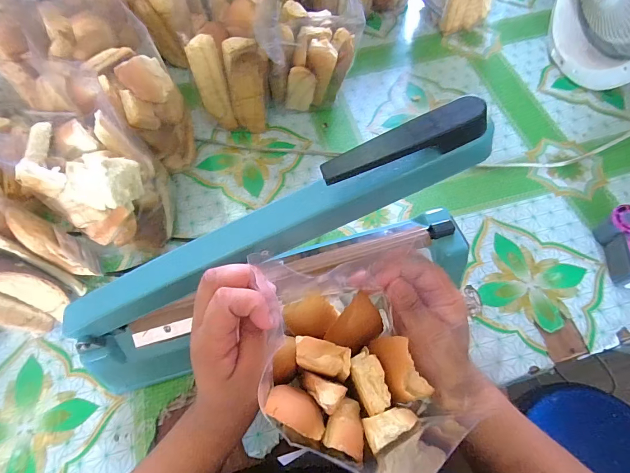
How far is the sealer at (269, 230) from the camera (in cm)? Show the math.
Endpoints: (80, 362), (494, 131)
Actual size ≈ 41.8 cm
Size in pixels = sqrt((494 - 80)^2 + (362 - 131)^2) = 474 px
Focal length ≈ 360 px
Distance from the camera = focal length * actual size / size in pixels = 360 * 41.8 / 474 = 31.7 cm
